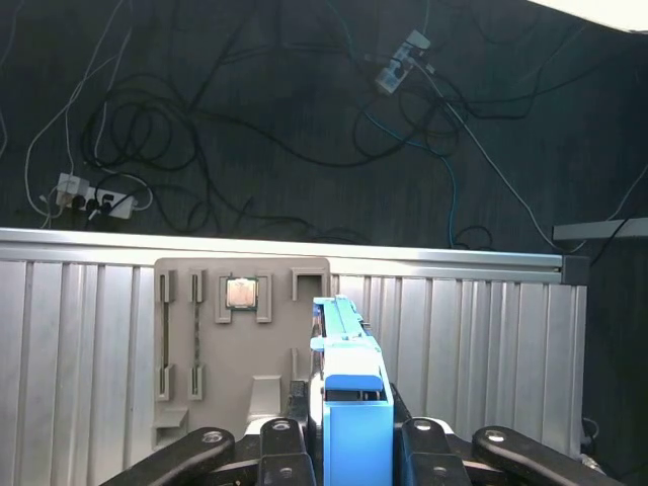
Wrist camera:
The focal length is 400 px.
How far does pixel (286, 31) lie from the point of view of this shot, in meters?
I'd say 1.325 m.

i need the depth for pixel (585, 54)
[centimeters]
About 141.1 cm.

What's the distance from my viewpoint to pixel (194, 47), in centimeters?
Looks like 130.4 cm.

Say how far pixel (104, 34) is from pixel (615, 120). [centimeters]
Somewhere around 177.4 cm.

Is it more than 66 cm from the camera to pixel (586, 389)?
Yep.

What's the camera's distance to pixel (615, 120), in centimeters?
About 141.7 cm.

